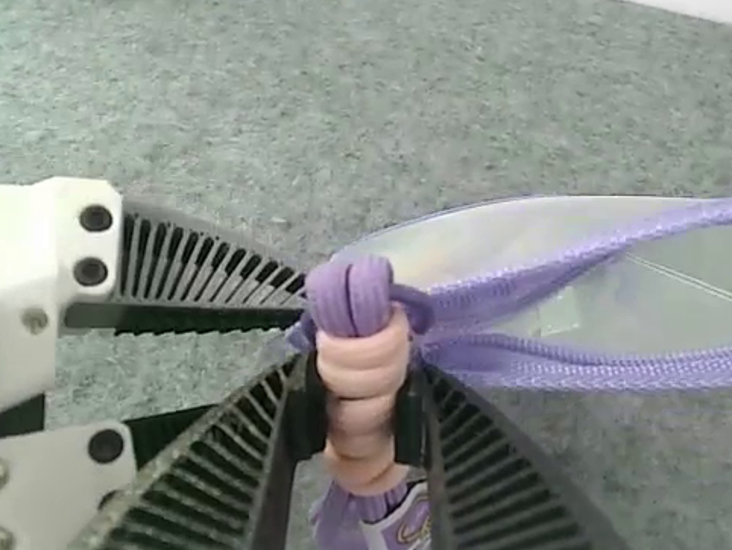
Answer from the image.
the surface at (22, 369) depth value: 11.8cm.
depth at the surface at (672, 499): 25.4cm.
the surface at (512, 398) camera range: 28.4cm.
3D distance between the surface at (672, 499) and the surface at (512, 398): 6.9cm.
d(the surface at (22, 369), the surface at (463, 344)): 8.6cm.
depth margin the surface at (164, 2) over the surface at (444, 473): 40.2cm.
